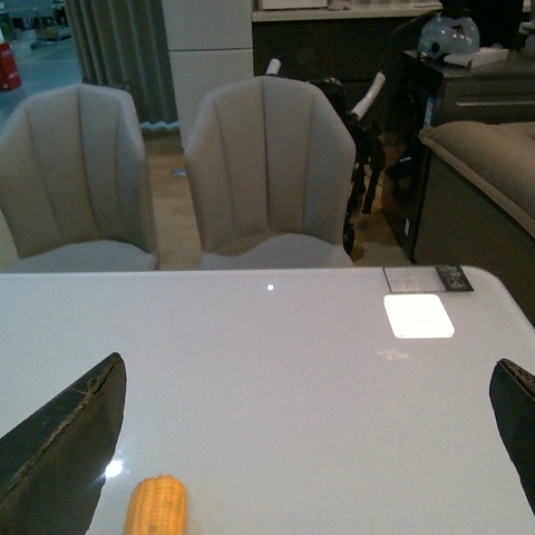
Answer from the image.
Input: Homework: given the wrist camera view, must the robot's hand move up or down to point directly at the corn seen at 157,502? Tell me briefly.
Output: Go down to aim at the corn seen at 157,502.
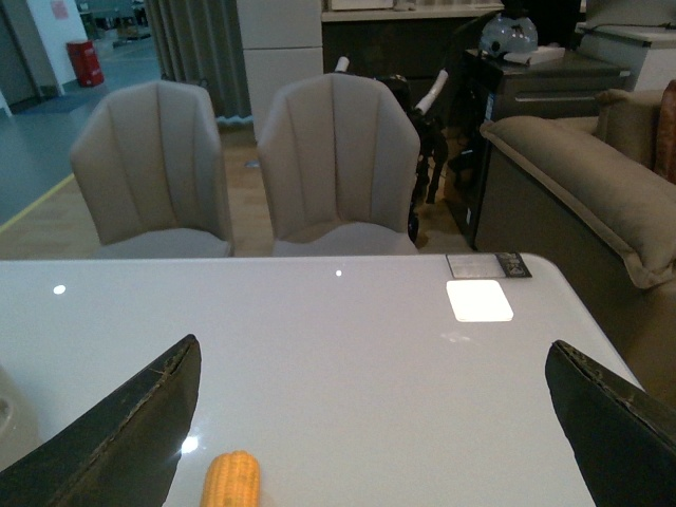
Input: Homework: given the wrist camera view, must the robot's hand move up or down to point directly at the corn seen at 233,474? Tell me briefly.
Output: Go down to aim at the corn seen at 233,474.
